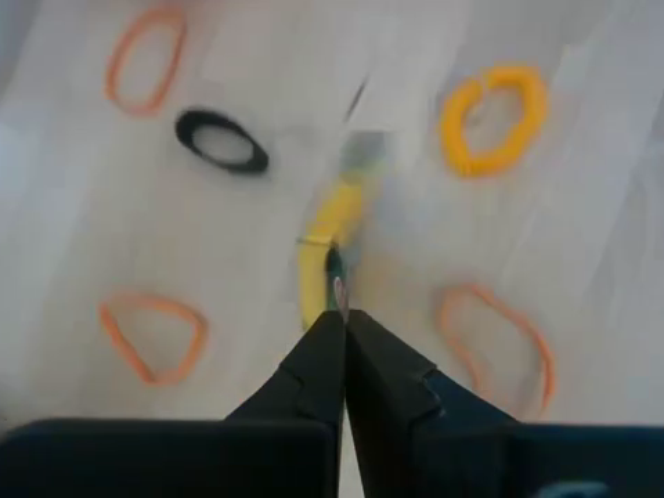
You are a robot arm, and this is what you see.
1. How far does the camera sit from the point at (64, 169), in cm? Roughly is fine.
About 28 centimeters
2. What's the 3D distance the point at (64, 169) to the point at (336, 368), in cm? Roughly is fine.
About 28 centimeters
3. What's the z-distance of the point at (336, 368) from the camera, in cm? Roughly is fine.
About 7 centimeters
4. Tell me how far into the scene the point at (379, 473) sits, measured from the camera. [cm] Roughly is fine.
About 7 centimeters
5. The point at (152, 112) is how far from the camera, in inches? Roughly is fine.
About 11 inches
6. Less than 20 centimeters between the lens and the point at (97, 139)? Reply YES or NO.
NO
